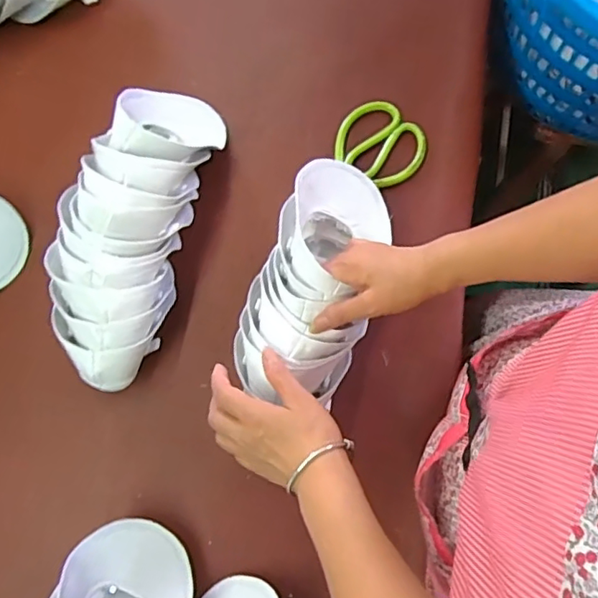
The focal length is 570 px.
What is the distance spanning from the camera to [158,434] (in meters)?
0.630

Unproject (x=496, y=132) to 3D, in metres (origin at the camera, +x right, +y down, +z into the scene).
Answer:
(0.392, -0.331, 1.130)

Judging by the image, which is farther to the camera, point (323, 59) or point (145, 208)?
point (323, 59)

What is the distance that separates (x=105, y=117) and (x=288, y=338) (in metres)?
0.368

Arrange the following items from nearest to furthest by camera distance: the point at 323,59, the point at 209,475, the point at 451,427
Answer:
1. the point at 451,427
2. the point at 209,475
3. the point at 323,59

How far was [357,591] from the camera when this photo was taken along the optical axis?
0.393m

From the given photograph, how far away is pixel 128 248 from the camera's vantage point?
1.847ft

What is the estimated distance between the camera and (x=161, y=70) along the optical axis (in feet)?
2.302

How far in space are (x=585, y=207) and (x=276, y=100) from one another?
0.397 m

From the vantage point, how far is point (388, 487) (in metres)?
0.627

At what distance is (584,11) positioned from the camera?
23.27 inches

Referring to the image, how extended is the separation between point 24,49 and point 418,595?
73.0 cm

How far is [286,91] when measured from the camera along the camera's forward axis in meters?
0.690

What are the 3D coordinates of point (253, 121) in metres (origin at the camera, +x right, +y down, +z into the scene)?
(-0.054, -0.212, 0.684)

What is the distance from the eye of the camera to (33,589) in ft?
1.909

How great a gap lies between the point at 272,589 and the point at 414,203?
1.444 ft

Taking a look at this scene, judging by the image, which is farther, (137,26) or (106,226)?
(137,26)

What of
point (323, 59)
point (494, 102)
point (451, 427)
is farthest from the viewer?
point (494, 102)

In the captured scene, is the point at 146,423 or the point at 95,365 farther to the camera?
the point at 146,423

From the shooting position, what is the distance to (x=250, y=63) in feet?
2.296

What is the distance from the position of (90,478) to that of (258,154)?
1.346 ft

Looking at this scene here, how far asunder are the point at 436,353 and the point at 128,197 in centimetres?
36.1

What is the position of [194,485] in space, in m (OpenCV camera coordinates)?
(-0.113, 0.202, 0.618)
